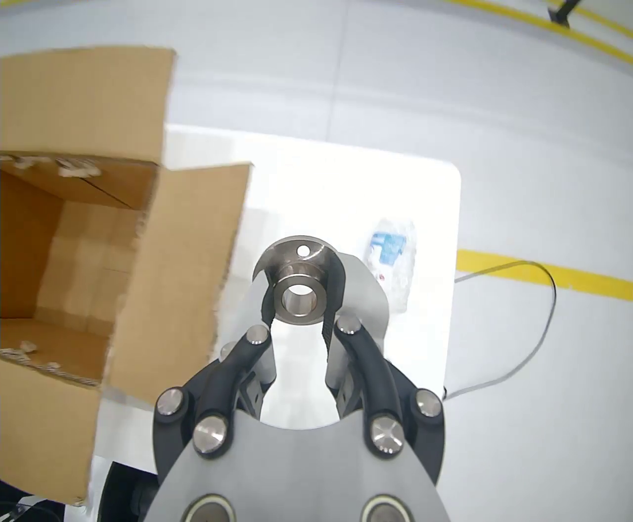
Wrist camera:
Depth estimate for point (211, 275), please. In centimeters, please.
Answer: 20.5 centimeters.
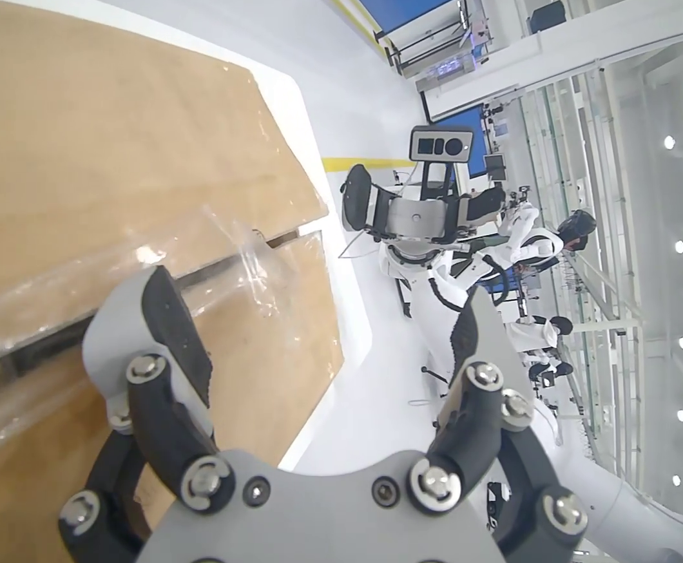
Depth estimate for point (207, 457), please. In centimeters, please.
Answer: 6.2 centimeters.
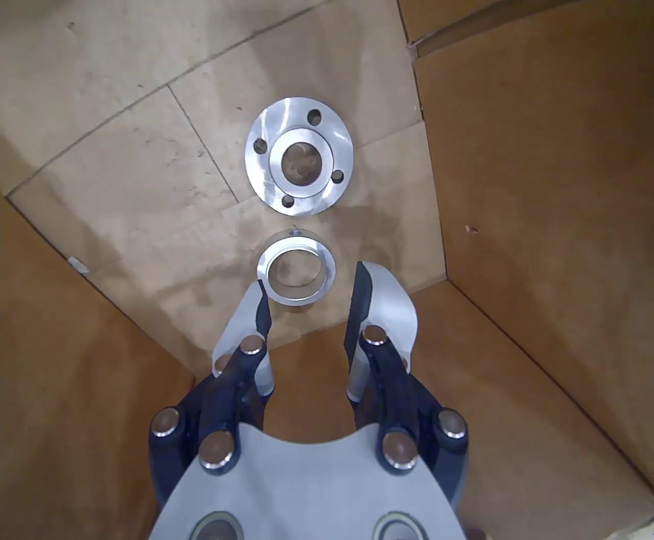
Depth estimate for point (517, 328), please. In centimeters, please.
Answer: 12.4 centimeters.
